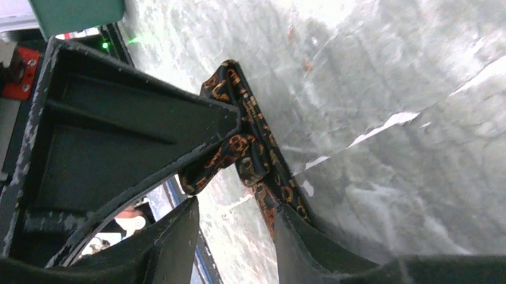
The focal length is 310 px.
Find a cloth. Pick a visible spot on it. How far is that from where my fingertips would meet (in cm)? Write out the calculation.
Where the fingertips would meet: at (235, 205), depth: about 14.9 cm
Cloth: at (248, 150), depth: about 15.1 cm
Forward = object depth - fingertip depth = 15.1 - 14.9 = 0.2 cm
Right of the fingertips: about 0.7 cm
Down from the fingertips: about -2.6 cm
Total distance = sqrt(forward^2 + right^2 + down^2) = sqrt(0.2^2 + 0.7^2 + (-2.6)^2) = 2.7 cm
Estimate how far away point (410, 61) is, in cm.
7.6
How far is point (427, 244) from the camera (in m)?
0.09
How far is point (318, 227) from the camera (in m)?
0.14
